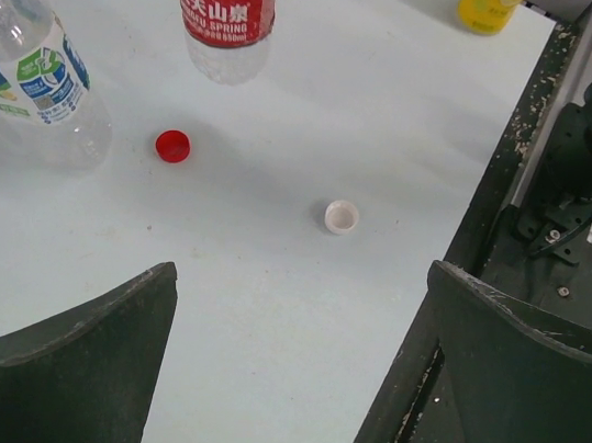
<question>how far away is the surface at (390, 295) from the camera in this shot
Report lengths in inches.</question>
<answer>From the viewpoint of this photo, the surface at (390, 295) is 15.4 inches away.</answer>
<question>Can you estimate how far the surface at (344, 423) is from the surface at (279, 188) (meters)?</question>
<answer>distance from the surface at (279, 188) to the surface at (344, 423) is roughly 0.219 meters</answer>
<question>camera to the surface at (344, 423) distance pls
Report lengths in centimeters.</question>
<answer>The range from the camera to the surface at (344, 423) is 34.5 centimeters.</answer>
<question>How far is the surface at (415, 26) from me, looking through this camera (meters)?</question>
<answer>The distance from the camera to the surface at (415, 26) is 0.528 meters.</answer>
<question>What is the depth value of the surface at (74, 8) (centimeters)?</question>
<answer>Seen from the camera, the surface at (74, 8) lies at a depth of 49.2 centimeters.</answer>
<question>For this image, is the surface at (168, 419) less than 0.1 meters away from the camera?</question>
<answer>no</answer>
